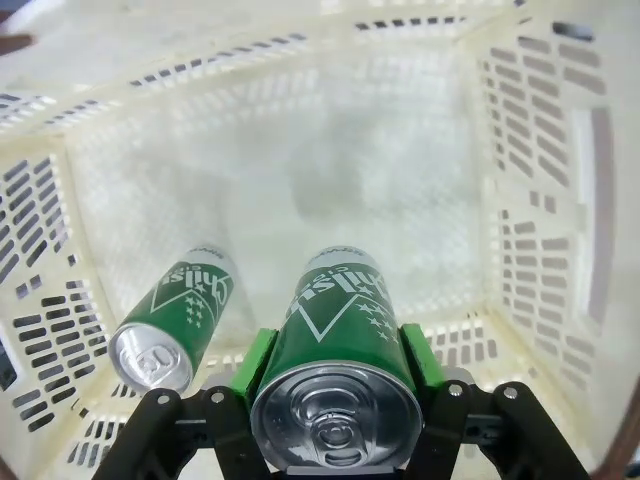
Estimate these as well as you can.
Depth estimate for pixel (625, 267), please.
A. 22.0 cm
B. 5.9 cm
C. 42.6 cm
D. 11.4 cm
D. 11.4 cm
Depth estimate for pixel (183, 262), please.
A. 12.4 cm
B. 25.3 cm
B. 25.3 cm
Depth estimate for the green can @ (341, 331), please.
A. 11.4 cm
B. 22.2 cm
A. 11.4 cm
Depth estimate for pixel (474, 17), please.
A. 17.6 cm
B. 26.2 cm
A. 17.6 cm
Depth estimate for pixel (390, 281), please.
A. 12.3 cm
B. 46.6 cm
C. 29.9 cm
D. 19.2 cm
C. 29.9 cm
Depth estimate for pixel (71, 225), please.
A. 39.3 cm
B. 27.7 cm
B. 27.7 cm
